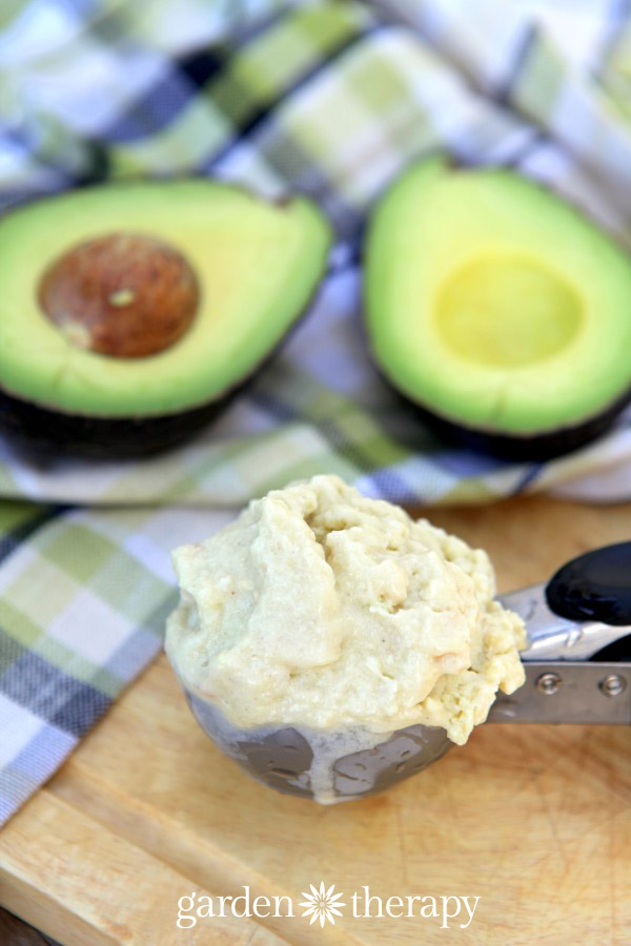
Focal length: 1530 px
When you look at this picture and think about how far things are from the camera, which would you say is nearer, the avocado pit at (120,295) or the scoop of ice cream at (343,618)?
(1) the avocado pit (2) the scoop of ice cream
2
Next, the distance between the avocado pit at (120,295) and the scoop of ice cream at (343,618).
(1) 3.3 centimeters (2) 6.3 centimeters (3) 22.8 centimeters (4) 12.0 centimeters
4
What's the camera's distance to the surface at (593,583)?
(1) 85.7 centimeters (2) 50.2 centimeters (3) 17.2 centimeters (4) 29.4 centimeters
4
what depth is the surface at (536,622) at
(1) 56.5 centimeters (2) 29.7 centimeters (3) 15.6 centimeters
2
